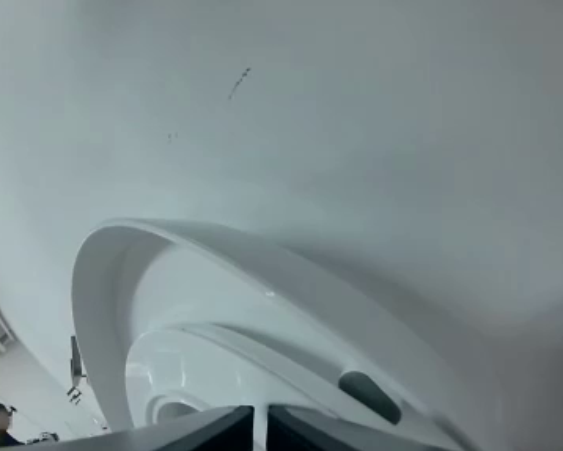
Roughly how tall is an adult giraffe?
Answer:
An adult giraffe usually stands about 4.3 to 5.5 metres tall.
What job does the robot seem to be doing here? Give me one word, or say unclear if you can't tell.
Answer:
Unclear
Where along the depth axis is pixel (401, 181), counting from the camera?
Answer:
roughly 12.2cm
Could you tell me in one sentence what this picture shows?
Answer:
It's a close-up of a smooth, glossy white object with curved rims and a dark oval opening, with dark gripper tips at the bottom edge.
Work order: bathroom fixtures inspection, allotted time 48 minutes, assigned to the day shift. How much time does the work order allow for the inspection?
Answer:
48 minutes
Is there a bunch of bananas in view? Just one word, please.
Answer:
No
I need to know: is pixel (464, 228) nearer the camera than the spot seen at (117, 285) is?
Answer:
yes
